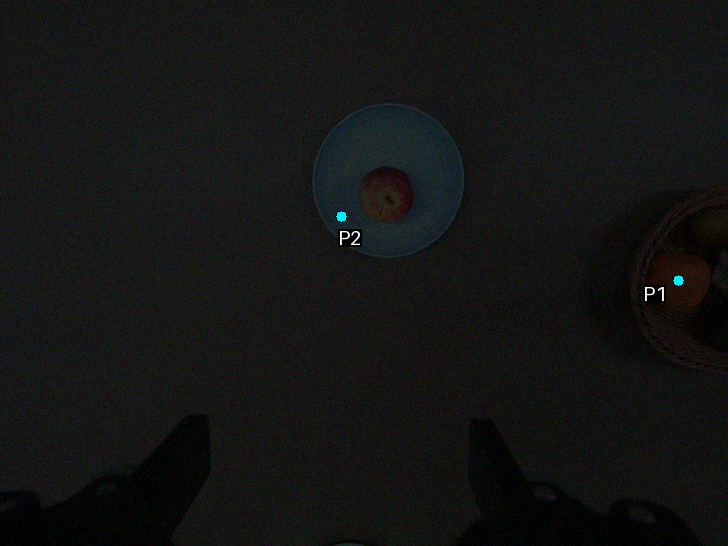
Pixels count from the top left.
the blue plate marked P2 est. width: 0.200 m
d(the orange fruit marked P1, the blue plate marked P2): 0.430 m
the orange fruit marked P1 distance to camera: 0.534 m
